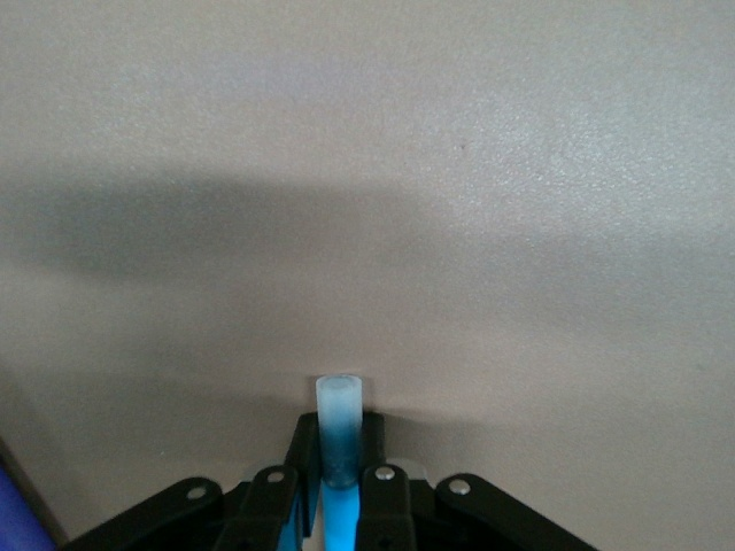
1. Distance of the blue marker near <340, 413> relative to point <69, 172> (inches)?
Around 4.5 in
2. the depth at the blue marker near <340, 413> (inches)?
Around 5.5 in
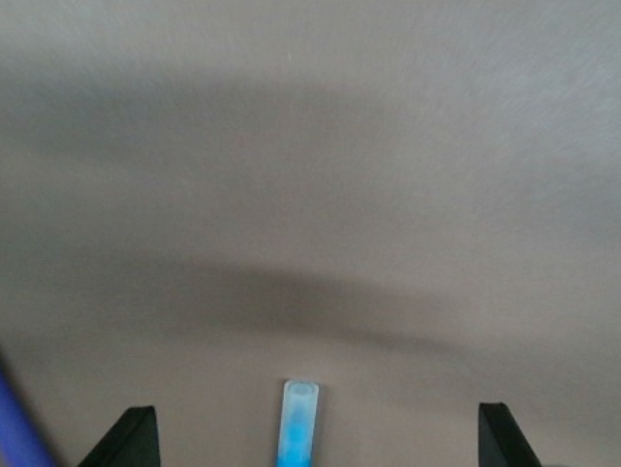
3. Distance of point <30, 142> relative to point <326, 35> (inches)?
Around 5.2 in
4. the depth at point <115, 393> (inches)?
Around 10.2 in
